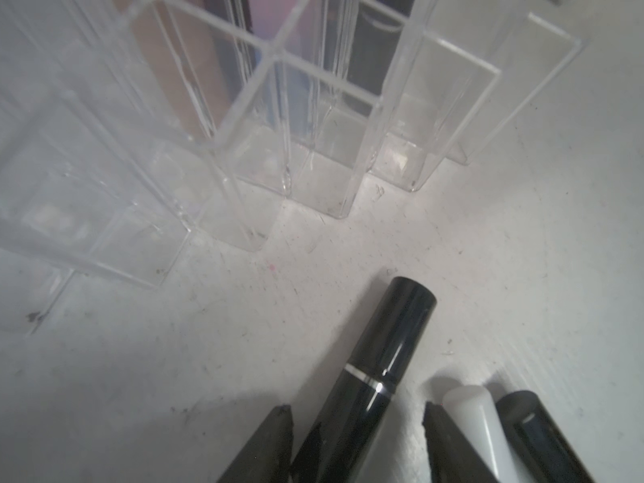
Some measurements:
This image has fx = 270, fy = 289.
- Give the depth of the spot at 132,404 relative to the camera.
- I'd estimate 10 cm.
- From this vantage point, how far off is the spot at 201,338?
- About 11 cm from the camera.
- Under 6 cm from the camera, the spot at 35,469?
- no
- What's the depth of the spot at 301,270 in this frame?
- 12 cm from the camera.
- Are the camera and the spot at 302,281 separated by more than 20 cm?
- no
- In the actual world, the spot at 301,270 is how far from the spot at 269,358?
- Around 4 cm.
